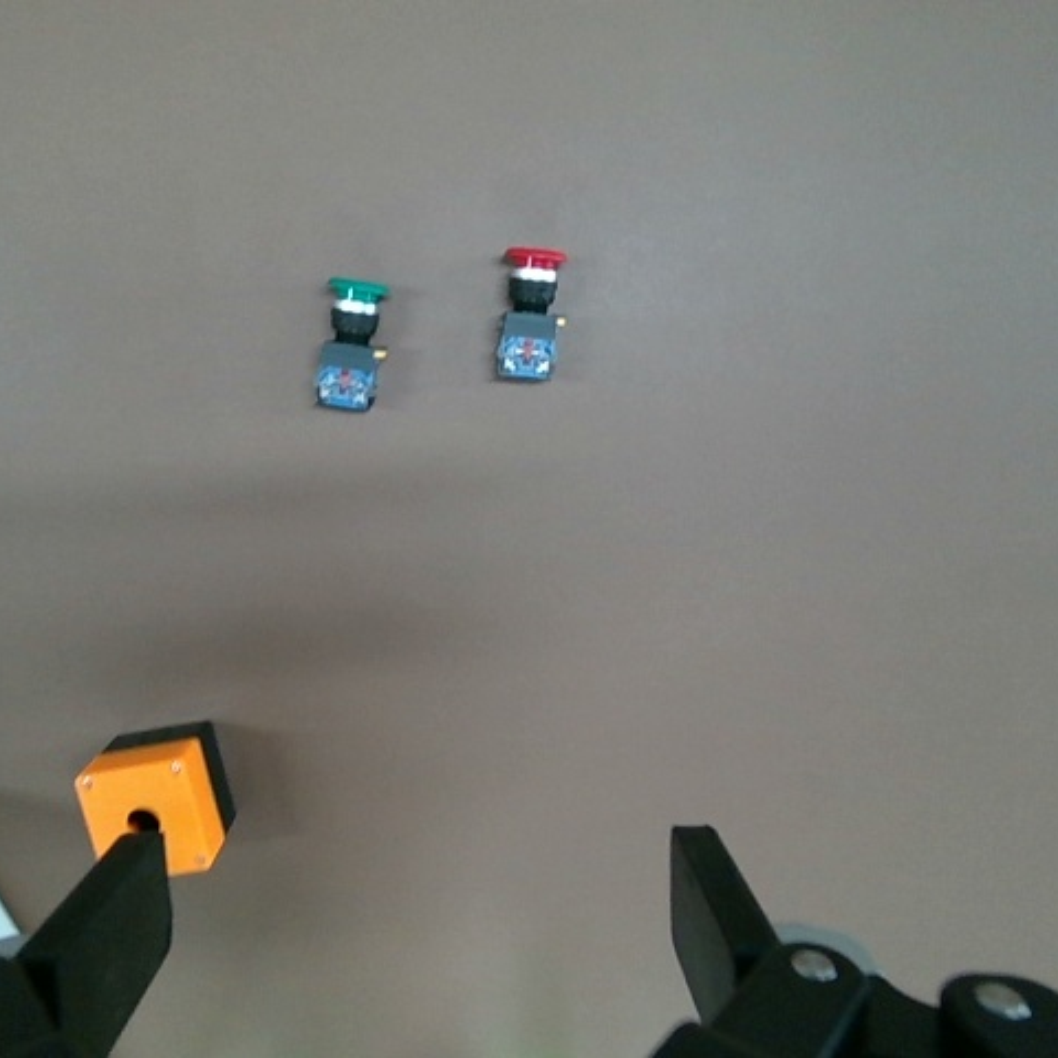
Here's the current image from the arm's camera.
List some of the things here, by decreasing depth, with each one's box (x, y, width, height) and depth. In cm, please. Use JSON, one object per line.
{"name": "orange and black box", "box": [75, 721, 161, 154], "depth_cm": 53.7}
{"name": "small blue toy figure", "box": [315, 278, 73, 134], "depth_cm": 52.5}
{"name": "small blue toy figure", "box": [496, 247, 70, 134], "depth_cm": 52.3}

